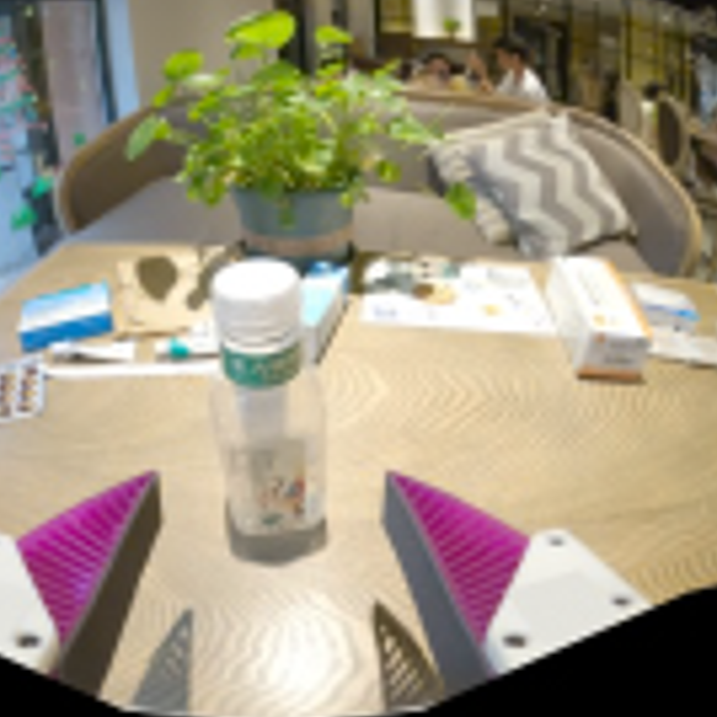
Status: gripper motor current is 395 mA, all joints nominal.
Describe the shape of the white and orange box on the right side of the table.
It is a rectangular box.

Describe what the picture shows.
A gripper with magenta ridged fingers faces a clear bottle with a white cap on a wooden table, with a potted plant, small boxes and papers behind it and a cushioned seat in the background.

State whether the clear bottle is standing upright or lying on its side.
Standing upright

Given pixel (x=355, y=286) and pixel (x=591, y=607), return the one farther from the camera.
Pixel (x=355, y=286)

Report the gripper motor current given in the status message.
The gripper motor current is 395 mA.

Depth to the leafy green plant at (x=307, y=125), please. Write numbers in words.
Forty centimetres

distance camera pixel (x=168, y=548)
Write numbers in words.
Twenty-six centimetres

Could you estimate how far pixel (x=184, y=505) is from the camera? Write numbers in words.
Twenty-eight centimetres

